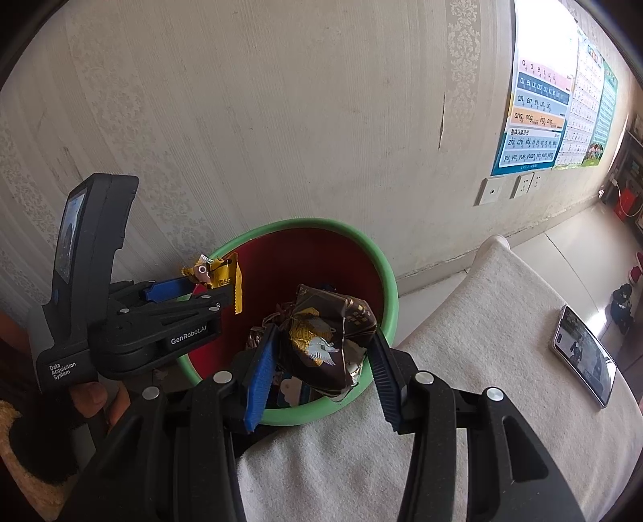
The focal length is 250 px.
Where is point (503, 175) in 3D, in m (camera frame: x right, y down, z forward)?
(0.476, -0.249, 0.482)

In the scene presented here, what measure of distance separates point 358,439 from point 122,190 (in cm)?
24.9

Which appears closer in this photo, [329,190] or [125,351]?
[125,351]

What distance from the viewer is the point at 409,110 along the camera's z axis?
0.313 metres

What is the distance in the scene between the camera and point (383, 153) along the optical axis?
14.55 inches

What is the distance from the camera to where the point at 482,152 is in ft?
1.349

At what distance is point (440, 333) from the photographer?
0.228 m

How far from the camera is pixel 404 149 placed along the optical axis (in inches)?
14.63

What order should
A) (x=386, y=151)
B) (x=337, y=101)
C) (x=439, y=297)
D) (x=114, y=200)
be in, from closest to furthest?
(x=114, y=200), (x=337, y=101), (x=386, y=151), (x=439, y=297)

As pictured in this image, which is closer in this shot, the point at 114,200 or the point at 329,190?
the point at 114,200

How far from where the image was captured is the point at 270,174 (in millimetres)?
346

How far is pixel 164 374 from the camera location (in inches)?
27.01

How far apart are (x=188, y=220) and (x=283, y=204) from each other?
6.37 inches

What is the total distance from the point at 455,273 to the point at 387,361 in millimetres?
797

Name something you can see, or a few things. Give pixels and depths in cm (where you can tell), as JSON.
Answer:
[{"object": "brown wrapper", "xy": [326, 337], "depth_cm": 10.8}, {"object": "wall poster", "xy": [537, 119]}]

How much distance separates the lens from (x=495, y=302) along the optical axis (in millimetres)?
237

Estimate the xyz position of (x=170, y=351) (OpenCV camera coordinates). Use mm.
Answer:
(-79, 43, 108)

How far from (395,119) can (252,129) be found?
0.712 feet
